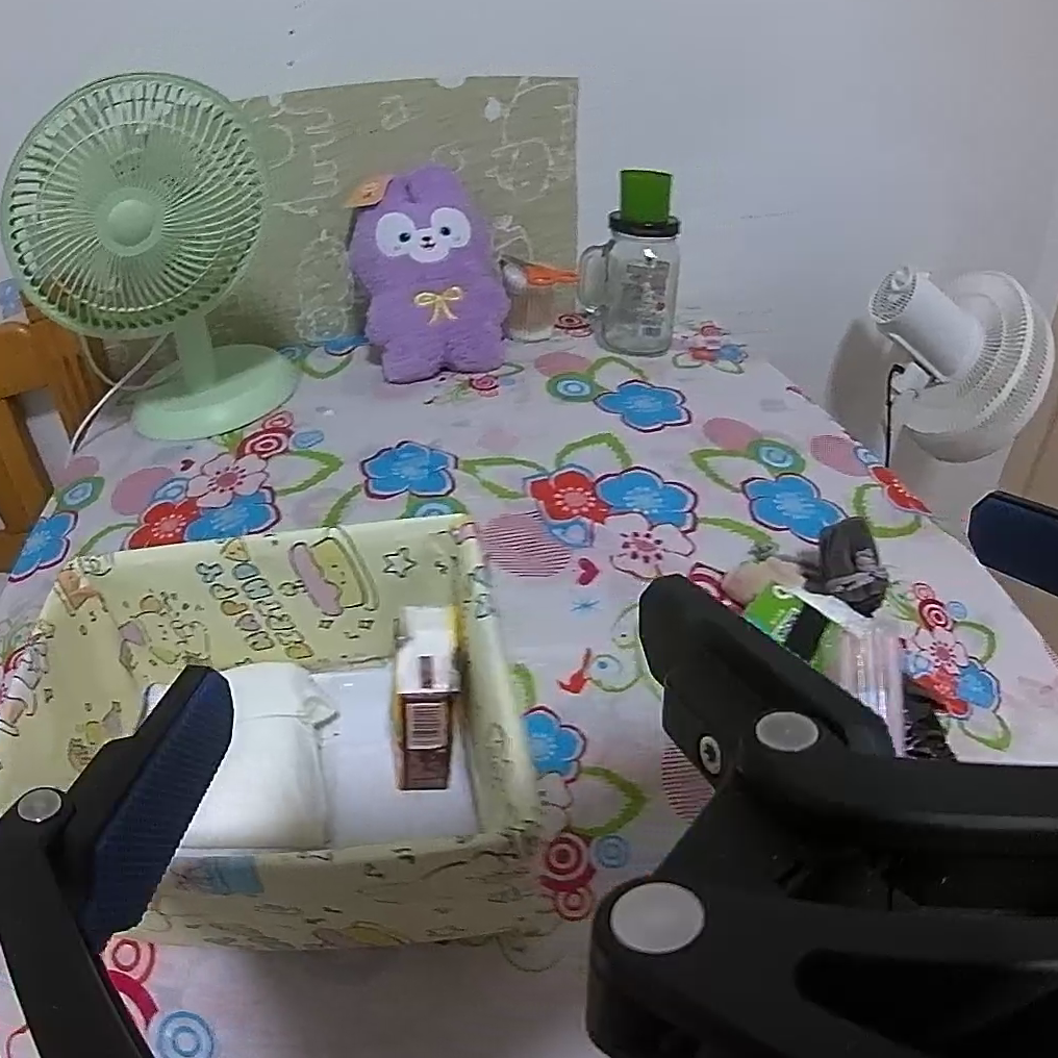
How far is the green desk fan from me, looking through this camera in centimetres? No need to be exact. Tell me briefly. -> The camera sees the green desk fan at a depth of 38 centimeters.
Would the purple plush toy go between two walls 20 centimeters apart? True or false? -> true
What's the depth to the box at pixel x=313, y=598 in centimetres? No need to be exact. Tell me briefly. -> In camera coordinates, the box at pixel x=313, y=598 has a depth of 29 centimeters.
